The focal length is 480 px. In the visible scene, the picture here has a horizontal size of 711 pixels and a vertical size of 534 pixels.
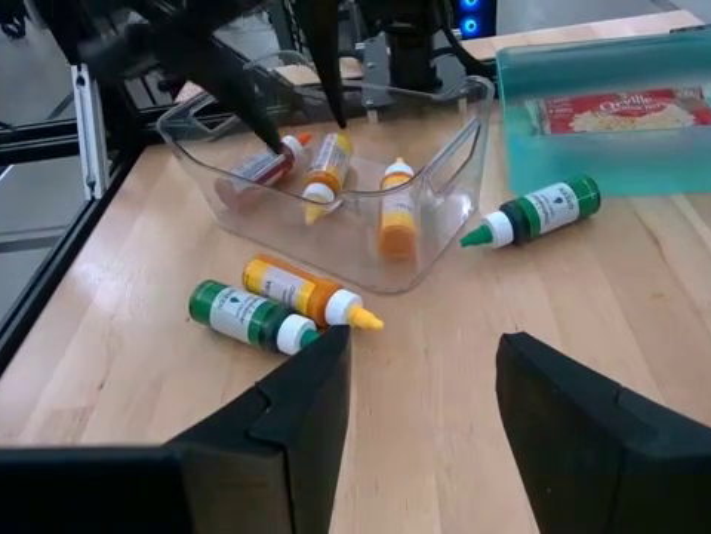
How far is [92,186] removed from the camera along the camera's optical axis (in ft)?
1.83

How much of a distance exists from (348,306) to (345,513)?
0.427ft

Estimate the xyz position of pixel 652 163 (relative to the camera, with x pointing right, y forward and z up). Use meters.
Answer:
(0.244, 0.378, 0.084)

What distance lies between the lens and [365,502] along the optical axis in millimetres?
269

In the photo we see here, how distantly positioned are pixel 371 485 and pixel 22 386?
0.923 feet

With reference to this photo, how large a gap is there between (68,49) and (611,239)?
1.926 ft

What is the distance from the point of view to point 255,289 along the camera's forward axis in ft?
1.23

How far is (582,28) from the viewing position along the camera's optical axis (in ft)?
2.18

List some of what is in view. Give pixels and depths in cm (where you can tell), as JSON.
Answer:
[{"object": "clear tub", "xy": [342, 171]}, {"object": "teal bin", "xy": [652, 149], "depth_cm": 36.9}, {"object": "green bottle", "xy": [249, 315], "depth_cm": 34.3}, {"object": "orange bottle", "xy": [308, 291], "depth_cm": 34.6}, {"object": "wooden table", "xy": [682, 327], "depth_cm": 30.9}]

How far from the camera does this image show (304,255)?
1.349 ft

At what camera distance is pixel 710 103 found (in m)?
0.46

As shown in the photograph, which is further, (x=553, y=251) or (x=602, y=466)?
(x=553, y=251)

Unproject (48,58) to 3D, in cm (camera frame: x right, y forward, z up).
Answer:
(-220.0, 355.3, 149.4)

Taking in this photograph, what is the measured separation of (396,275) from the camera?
36.9 cm

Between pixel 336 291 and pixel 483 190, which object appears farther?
pixel 483 190

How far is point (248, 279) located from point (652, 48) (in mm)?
478

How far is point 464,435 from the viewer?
0.29 metres

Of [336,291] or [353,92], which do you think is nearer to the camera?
[336,291]
